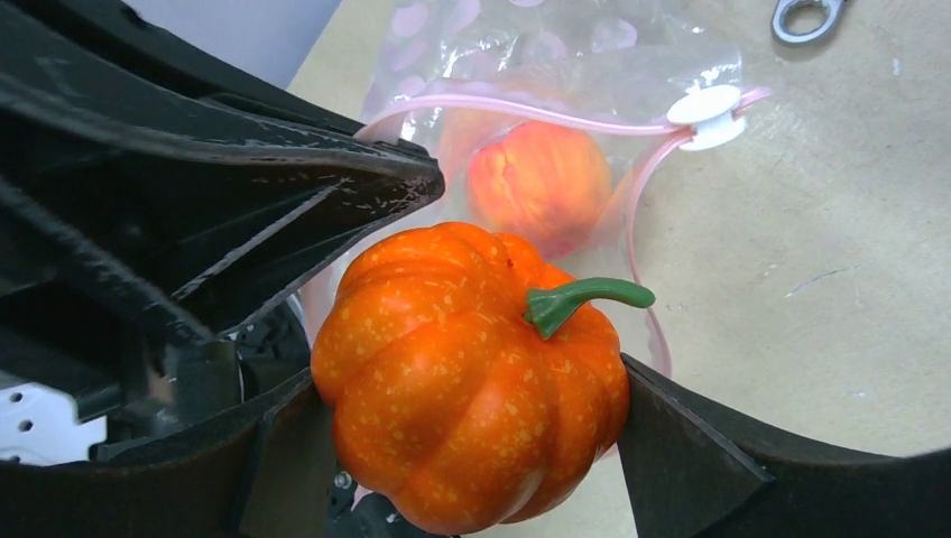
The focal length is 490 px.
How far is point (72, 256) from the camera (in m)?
0.093
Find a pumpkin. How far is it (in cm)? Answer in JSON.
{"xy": [470, 376], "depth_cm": 9.7}
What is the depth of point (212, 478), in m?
0.066
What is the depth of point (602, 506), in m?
0.294
